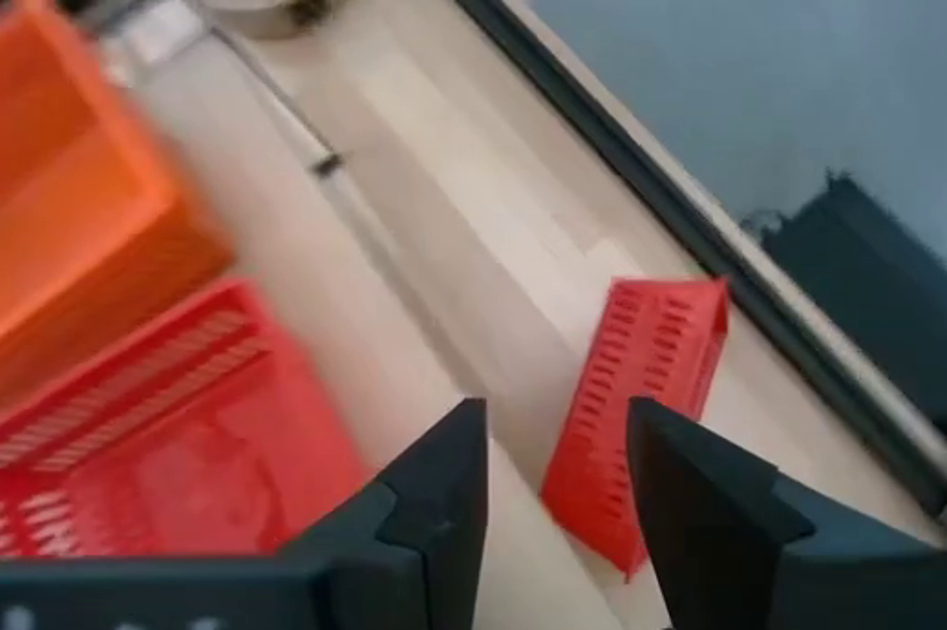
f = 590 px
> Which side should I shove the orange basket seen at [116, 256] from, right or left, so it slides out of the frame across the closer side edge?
right
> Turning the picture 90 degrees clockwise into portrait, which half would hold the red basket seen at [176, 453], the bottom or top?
top
